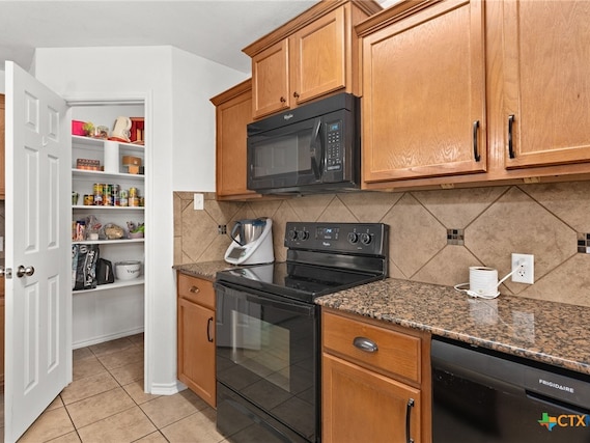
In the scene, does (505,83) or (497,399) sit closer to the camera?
(497,399)

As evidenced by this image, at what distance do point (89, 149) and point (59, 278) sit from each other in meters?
1.37

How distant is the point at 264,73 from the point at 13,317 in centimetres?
188

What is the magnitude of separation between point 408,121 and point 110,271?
2.77 m

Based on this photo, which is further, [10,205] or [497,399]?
[10,205]

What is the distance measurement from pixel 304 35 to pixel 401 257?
1226 mm

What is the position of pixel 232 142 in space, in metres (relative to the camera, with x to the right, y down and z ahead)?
(-0.44, -0.56, 2.32)

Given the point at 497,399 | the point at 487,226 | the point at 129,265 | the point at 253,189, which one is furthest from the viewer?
the point at 129,265

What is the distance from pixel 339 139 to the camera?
1.50 meters

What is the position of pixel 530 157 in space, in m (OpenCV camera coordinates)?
(0.76, -0.21, 1.06)

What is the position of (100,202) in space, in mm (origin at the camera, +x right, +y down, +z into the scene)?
(-1738, -166, 2933)

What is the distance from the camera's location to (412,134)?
4.42 ft

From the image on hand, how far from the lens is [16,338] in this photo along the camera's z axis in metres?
1.74

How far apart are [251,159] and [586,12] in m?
1.53

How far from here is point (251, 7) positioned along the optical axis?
6.22 feet

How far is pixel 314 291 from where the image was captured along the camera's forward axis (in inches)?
53.8

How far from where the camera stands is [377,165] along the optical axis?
1.46m

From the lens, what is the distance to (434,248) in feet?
5.14

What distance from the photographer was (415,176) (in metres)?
1.34

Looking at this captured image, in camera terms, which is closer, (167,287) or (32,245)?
(32,245)

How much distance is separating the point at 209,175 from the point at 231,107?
52 centimetres

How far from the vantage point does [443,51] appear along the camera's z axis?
1255mm

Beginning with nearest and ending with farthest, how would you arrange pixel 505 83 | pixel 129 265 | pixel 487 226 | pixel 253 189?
pixel 505 83, pixel 487 226, pixel 253 189, pixel 129 265
